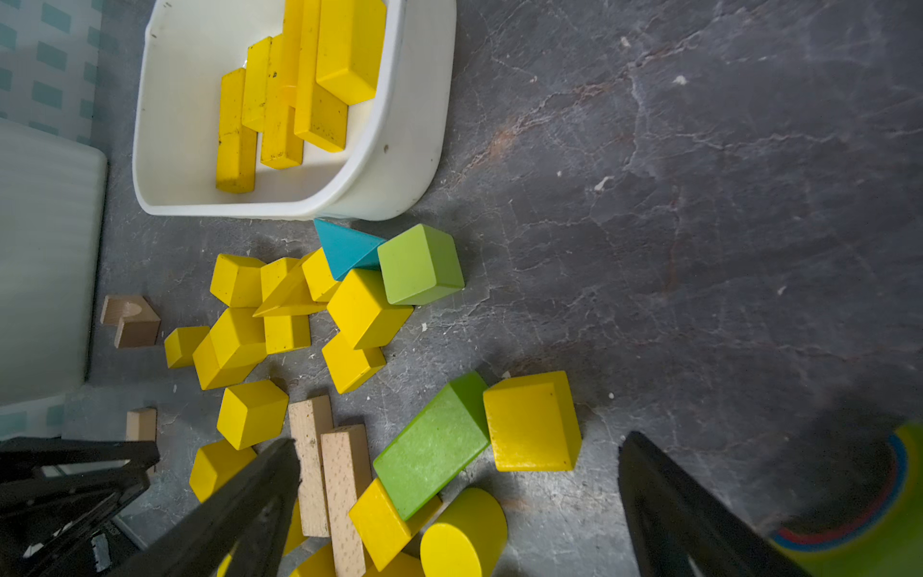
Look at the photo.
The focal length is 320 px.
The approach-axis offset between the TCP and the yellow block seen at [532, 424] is 26 mm.
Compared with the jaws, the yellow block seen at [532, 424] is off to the right.
